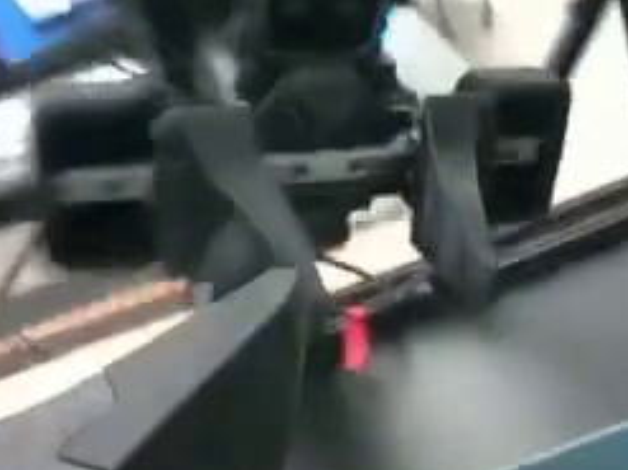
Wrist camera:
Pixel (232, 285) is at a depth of 247 mm.
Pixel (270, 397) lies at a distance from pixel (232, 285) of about 154 mm.
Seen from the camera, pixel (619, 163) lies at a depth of 753 mm.
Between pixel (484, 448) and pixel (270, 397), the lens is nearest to pixel (270, 397).
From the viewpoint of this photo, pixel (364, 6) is 284 mm away.
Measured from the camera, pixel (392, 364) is 636 mm away.
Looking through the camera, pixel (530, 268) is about 679 mm away.
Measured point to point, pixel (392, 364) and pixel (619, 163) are 306 mm apart.
